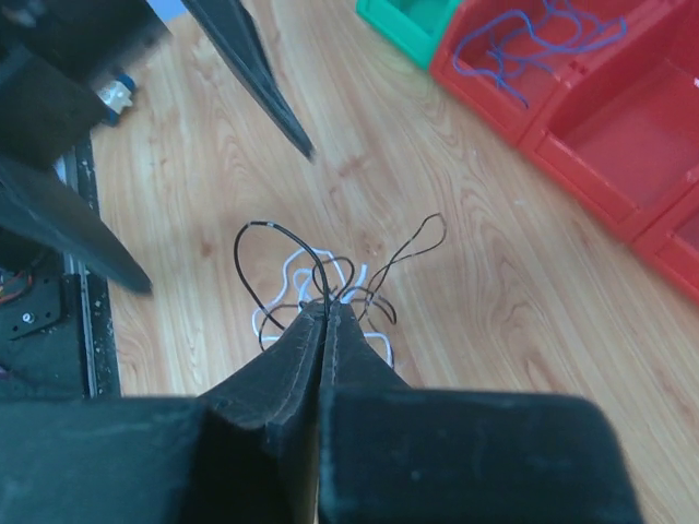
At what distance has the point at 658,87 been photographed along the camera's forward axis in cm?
42.3

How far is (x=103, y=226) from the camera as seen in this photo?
205mm

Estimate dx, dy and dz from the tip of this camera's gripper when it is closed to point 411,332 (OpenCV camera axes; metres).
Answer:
(0.061, 0.043, 0.253)

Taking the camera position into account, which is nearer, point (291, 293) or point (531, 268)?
point (531, 268)

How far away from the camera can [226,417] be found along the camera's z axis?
0.134 ft

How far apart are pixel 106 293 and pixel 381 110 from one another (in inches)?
13.62

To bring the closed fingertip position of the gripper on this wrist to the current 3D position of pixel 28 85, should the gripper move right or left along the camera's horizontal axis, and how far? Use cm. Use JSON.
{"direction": "left", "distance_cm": 11.1}

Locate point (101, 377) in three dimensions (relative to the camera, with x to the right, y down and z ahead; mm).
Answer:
(-244, 113, 455)

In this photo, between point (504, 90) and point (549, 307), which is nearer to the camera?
point (549, 307)

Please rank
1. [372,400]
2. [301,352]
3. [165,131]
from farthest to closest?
[165,131], [301,352], [372,400]

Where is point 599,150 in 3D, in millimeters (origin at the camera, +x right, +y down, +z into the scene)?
(221, -99, 416)

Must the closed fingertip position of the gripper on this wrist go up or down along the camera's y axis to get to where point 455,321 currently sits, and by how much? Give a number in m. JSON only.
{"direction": "down", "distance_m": 0.033}

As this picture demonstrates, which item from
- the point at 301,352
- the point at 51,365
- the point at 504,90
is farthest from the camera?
the point at 51,365

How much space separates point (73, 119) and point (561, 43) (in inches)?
17.34

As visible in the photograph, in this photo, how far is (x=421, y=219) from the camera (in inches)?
17.13

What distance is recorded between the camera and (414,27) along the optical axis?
454 mm

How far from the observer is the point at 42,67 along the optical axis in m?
0.169

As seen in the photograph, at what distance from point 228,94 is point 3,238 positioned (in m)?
0.280

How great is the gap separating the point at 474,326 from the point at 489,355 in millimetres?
26

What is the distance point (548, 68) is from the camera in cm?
44.8

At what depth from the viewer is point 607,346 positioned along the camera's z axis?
36.5 centimetres

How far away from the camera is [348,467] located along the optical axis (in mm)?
30

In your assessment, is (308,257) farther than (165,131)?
No

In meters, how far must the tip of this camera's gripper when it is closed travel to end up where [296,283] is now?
0.295

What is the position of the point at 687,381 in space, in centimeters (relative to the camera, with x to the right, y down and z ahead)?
(24.8, 8.8, 34.5)

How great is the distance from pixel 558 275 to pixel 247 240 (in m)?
0.289

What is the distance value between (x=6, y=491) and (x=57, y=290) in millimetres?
540
